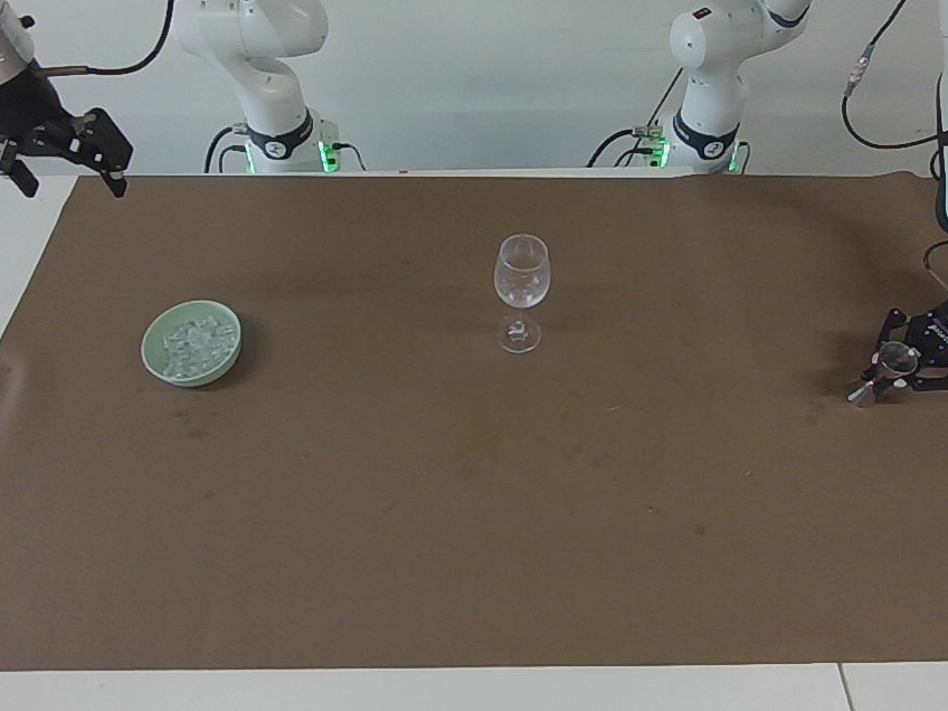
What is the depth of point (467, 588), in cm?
83.4
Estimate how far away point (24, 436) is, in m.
0.93
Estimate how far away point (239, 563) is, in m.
0.84
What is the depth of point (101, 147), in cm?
65.2
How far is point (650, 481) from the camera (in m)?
0.92
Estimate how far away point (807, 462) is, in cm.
93.3
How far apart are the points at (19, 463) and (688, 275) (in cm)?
100.5
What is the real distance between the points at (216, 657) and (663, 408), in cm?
64.6
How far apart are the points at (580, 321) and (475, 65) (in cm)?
97.3
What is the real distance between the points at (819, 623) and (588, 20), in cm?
139.9
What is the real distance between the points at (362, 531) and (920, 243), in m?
1.03
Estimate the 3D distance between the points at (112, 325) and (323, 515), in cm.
46.5
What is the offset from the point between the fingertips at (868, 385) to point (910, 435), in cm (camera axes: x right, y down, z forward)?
6.3, 7.1, 0.5
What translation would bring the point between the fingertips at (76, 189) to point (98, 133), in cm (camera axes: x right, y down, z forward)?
7.1, -3.8, -8.2
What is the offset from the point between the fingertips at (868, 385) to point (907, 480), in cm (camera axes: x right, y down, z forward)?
3.4, 12.4, -3.4
